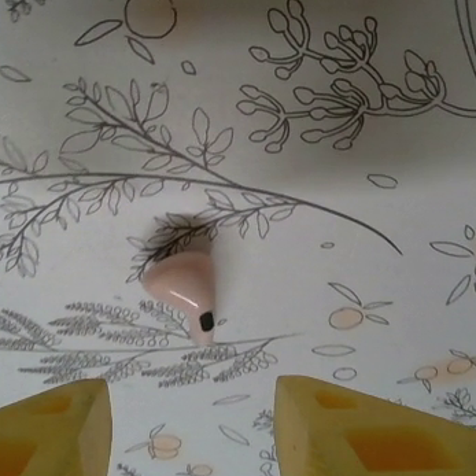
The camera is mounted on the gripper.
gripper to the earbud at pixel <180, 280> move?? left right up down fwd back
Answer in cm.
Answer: Left: 0.2 centimeters, then up: 0.8 centimeters, then forward: 2.6 centimeters
